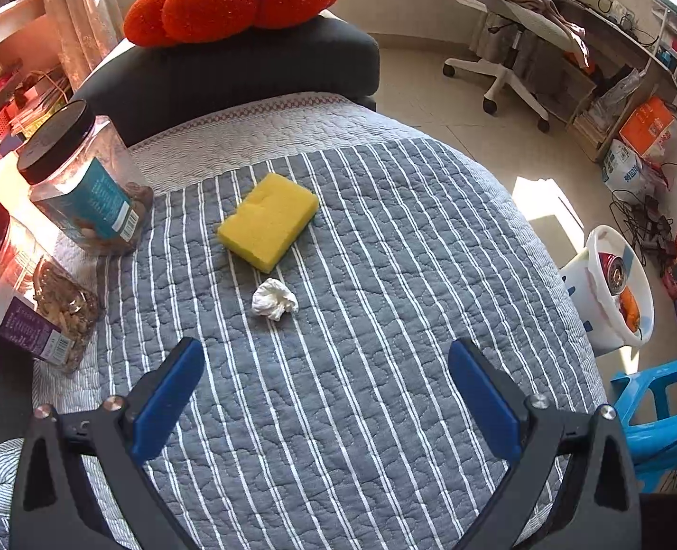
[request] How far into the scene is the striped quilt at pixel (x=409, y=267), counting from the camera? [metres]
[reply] About 0.262 m from the camera.
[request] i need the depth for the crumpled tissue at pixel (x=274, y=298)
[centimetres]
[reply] The crumpled tissue at pixel (x=274, y=298) sits about 22.9 cm away.
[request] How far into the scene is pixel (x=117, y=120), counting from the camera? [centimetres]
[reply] Looks like 28.7 cm.
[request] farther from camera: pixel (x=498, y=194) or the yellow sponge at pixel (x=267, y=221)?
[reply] Pixel (x=498, y=194), I'd say.
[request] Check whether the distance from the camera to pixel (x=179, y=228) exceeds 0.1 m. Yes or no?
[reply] Yes.
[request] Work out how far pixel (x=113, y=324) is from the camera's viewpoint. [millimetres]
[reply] Roughly 213 mm.
